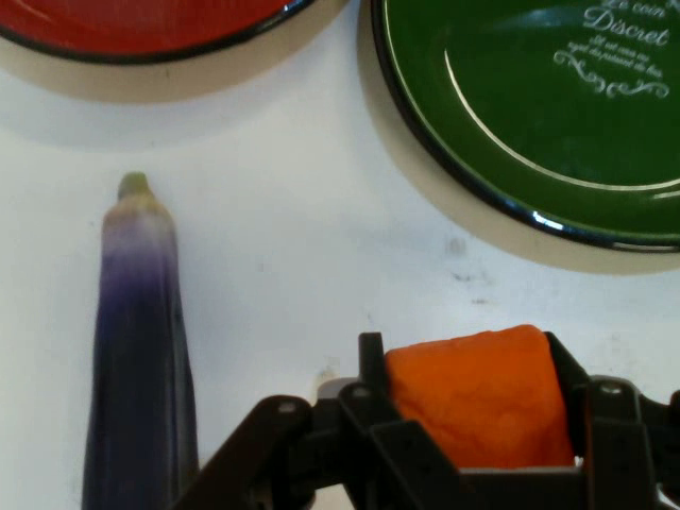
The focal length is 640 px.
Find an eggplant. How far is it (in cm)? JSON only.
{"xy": [138, 351], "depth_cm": 26.6}
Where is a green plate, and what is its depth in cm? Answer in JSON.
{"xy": [510, 138], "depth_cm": 29.5}
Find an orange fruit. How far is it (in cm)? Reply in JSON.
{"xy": [478, 400], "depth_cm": 15.0}
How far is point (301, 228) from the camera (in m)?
0.295
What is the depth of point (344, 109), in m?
0.305
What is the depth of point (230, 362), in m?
0.285
